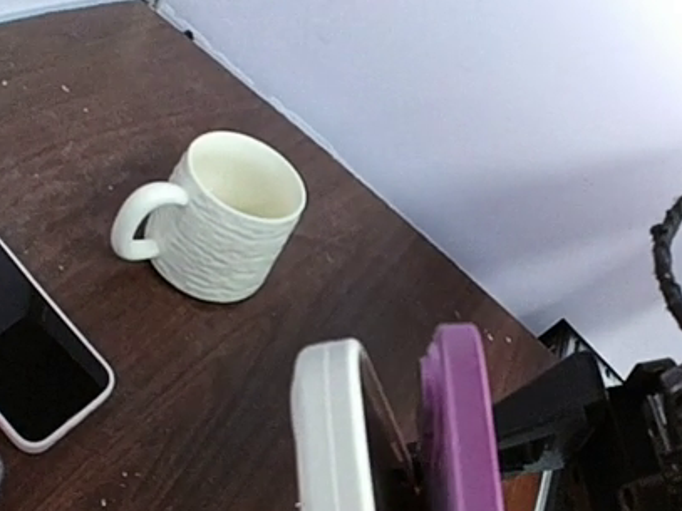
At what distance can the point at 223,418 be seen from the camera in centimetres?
34.8

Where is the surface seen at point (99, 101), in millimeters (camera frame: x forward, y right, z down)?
(490, -227, -148)

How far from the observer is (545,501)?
17.45 inches

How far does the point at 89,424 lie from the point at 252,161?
0.718 ft

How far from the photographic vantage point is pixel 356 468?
7.3 centimetres

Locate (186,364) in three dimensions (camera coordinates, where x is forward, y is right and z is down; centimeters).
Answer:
(36.0, -10.3, 7.0)

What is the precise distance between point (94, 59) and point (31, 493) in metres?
0.437

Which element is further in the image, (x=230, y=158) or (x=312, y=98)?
(x=312, y=98)

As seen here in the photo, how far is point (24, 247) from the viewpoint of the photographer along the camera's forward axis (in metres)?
0.350

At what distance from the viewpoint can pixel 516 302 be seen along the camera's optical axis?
0.683 metres

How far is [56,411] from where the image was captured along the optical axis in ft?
0.920

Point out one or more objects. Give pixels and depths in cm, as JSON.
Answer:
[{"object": "brown table", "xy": [193, 459], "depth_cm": 31.7}, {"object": "white mug", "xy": [218, 216], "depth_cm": 35.6}]

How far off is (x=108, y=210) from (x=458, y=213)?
0.412 meters

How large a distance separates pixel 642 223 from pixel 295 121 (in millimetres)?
440

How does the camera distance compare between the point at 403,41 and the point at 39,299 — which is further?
the point at 403,41

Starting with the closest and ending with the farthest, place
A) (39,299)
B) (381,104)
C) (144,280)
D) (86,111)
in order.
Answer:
(39,299) < (144,280) < (86,111) < (381,104)

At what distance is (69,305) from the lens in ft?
1.120

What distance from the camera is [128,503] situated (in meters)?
0.277
